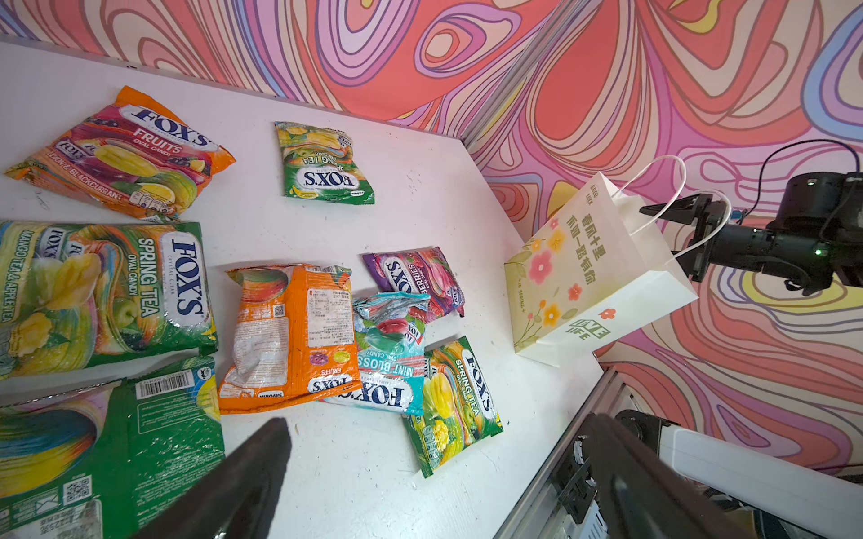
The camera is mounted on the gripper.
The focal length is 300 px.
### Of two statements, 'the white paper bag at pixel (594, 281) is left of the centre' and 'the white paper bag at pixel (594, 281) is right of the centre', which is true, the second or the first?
The second.

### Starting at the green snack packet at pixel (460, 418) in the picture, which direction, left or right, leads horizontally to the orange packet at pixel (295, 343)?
Left.

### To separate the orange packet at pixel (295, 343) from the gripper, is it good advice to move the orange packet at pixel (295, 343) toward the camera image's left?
Yes.

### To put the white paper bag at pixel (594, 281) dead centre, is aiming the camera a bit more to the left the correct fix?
No.

